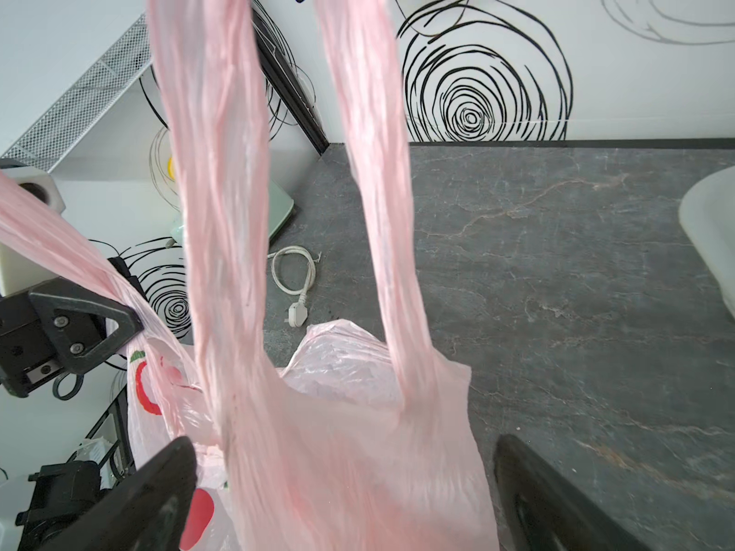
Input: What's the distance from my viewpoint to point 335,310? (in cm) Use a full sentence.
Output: Point 335,310 has a depth from the camera of 49.0 centimeters.
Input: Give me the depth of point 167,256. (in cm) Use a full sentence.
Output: Relative to the camera, point 167,256 sits at a depth of 66.5 centimeters.
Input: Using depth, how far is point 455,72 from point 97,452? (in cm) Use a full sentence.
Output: From point 455,72 to point 97,452 it is 93.1 centimeters.
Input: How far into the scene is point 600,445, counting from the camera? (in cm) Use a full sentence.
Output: Point 600,445 has a depth from the camera of 27.0 centimeters.
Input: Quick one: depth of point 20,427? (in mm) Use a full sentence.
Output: The distance from the camera to point 20,427 is 572 millimeters.
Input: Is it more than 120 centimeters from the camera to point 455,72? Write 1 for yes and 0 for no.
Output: 0
